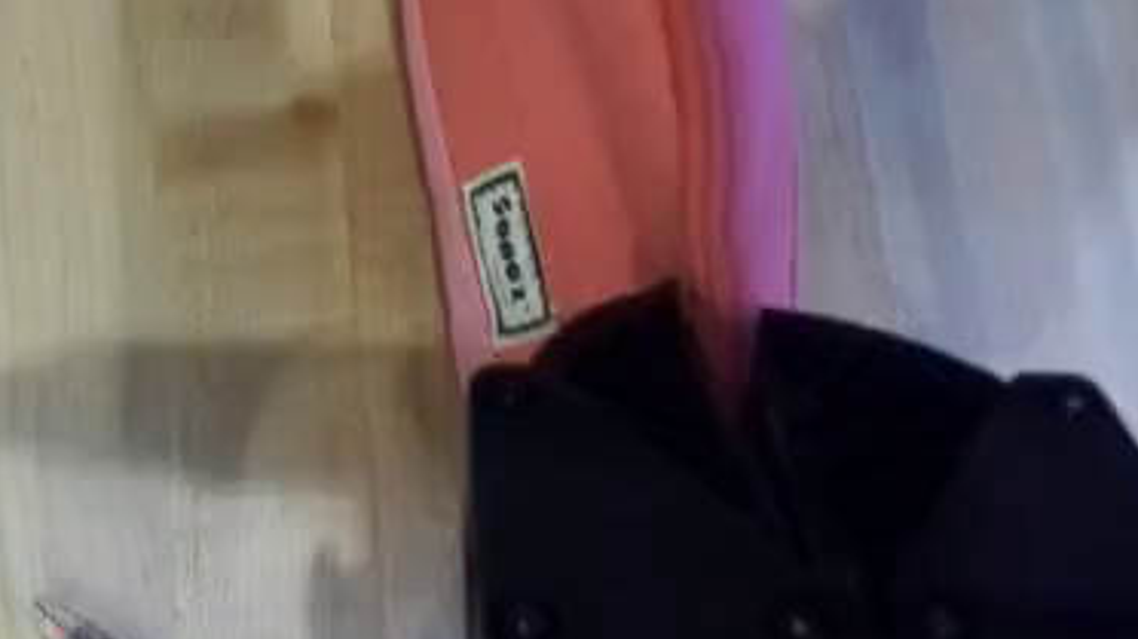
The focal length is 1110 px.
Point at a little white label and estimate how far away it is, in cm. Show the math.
Position in the image: (494, 197)
Edge pixels: (489, 171), (526, 338)
Apparent size = √((526 - 489)² + (338 - 171)²) = 171 px
Real size ≈ 3.5 cm
Distance = focal length · real size / apparent size = 1110 · 3.5 / 171 = 22.7 cm
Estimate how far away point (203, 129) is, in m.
0.28
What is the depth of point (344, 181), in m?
0.28
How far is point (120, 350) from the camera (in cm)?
26.4
